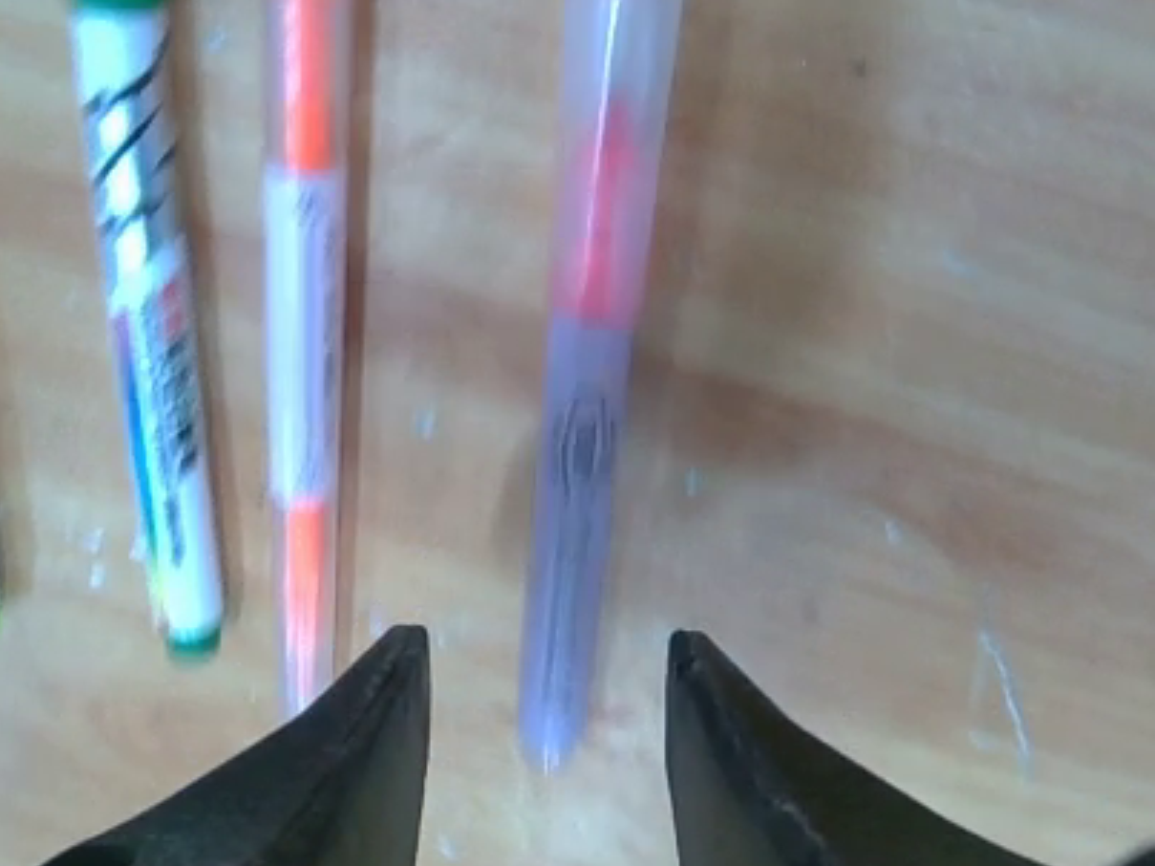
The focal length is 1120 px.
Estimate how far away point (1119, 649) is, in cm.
16.6
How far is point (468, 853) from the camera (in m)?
0.21
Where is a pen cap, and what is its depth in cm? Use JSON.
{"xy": [617, 10], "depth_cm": 12.6}
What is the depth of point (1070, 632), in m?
0.17
